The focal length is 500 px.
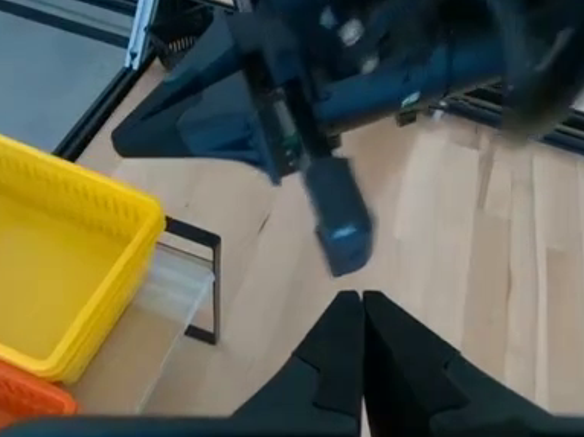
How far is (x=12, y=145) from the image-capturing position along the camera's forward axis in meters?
0.305

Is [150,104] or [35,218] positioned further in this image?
[35,218]

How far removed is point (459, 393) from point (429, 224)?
550 mm

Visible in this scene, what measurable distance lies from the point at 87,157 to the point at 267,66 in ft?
1.402

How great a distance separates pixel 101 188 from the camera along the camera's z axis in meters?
0.300

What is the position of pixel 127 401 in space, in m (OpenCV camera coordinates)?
(-0.098, 0.109, 0.291)

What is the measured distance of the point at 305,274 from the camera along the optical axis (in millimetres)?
526

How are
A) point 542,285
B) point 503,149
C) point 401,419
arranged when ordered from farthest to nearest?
point 503,149 > point 542,285 > point 401,419

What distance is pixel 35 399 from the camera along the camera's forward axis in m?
0.237

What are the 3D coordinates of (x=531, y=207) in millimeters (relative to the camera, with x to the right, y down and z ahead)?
(314, -14, 630)

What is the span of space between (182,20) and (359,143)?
12.81 inches

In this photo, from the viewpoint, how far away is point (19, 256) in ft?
1.040

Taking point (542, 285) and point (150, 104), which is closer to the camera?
point (150, 104)

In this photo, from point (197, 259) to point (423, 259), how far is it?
0.985ft

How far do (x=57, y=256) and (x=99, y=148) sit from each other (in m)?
0.299

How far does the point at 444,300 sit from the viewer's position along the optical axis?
529mm

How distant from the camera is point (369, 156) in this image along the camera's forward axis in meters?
0.645

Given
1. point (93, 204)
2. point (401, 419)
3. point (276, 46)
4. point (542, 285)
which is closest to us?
point (401, 419)

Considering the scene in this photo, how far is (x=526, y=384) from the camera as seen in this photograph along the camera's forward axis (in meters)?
0.483

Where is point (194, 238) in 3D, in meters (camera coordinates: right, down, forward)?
(-0.065, 0.013, 0.328)

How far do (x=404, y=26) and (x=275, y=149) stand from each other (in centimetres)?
7.7

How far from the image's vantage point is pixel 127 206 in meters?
0.301

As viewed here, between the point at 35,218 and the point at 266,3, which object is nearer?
the point at 266,3
